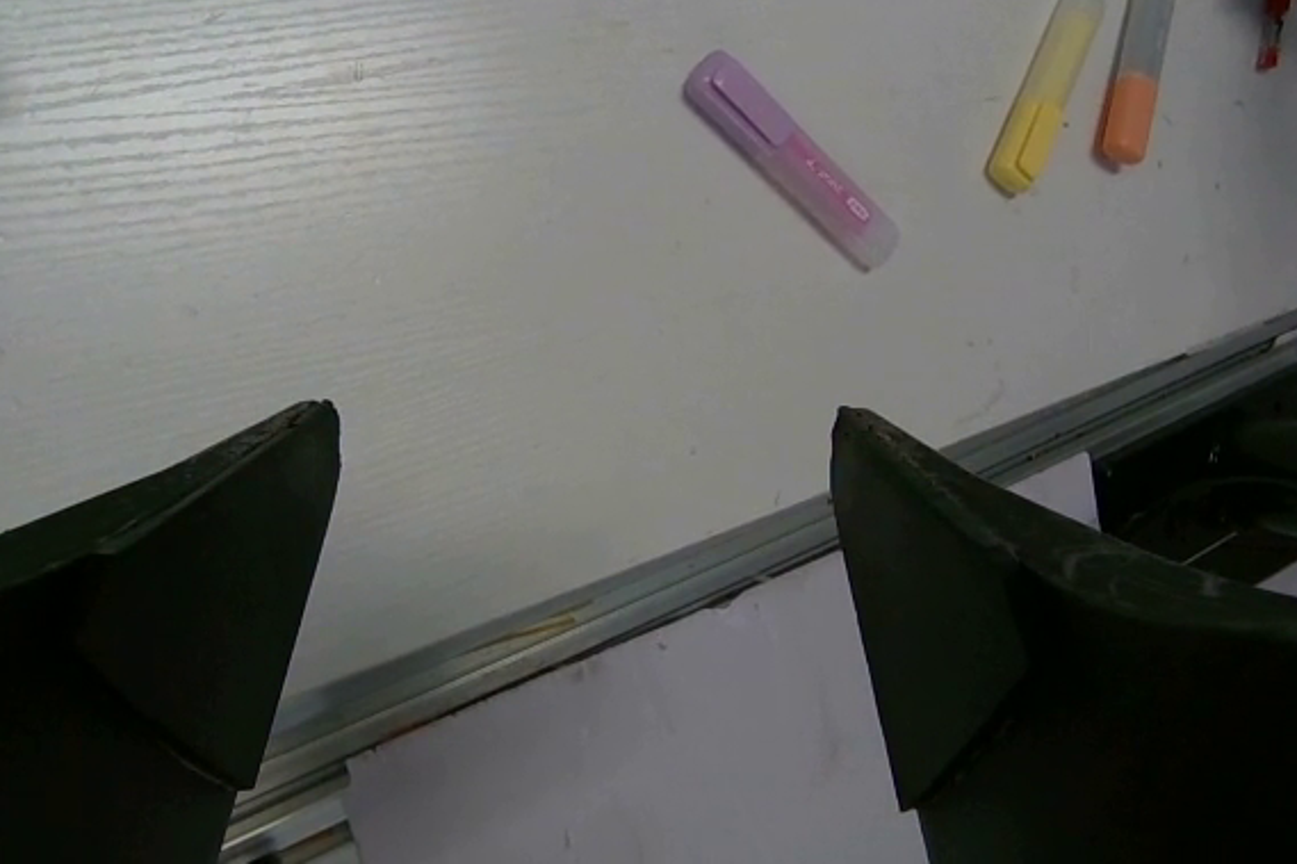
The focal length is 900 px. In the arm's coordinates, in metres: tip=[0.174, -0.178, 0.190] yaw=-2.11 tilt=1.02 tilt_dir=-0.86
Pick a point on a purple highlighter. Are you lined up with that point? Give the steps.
Purple highlighter: at (723, 90)
Going straight down, the gripper lands at: (365, 401)
Error right in the image ≈ 0.131 m
Error up in the image ≈ 0.122 m
Image right, in the arm's axes = (cos(yaw), sin(yaw)) = (cos(-2.11), sin(-2.11)) = (-0.513, -0.858)
Image up, in the arm's axes = (-sin(yaw), cos(yaw)) = (0.858, -0.513)
Move = error right · image right + error up · image up = 0.131 · (-0.513, -0.858) + 0.122 · (0.858, -0.513) = (0.037, -0.175) m
New position = tip + move = (0.174, -0.178) + (0.037, -0.175) = (0.211, -0.353) m
Length of the move = √(0.037² + (-0.175)²) = 0.179 m
Lined up (within 0.02 m)? 0.179 ≥ 0.02, so no
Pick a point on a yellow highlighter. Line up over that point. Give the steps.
Yellow highlighter: at (1031, 128)
Going straight down, the gripper lands at: (365, 401)
Error right in the image ≈ 0.305 m
Error up in the image ≈ 0.129 m
Image right, in the arm's axes = (cos(yaw), sin(yaw)) = (cos(-2.11), sin(-2.11)) = (-0.513, -0.858)
Image up, in the arm's axes = (-sin(yaw), cos(yaw)) = (0.858, -0.513)
Move = error right · image right + error up · image up = 0.305 · (-0.513, -0.858) + 0.129 · (0.858, -0.513) = (-0.046, -0.328) m
New position = tip + move = (0.174, -0.178) + (-0.046, -0.328) = (0.128, -0.506) m
Length of the move = √((-0.046)² + (-0.328)²) = 0.331 m
Lined up before moving (within 0.02 m)? 0.331 ≥ 0.02, so no
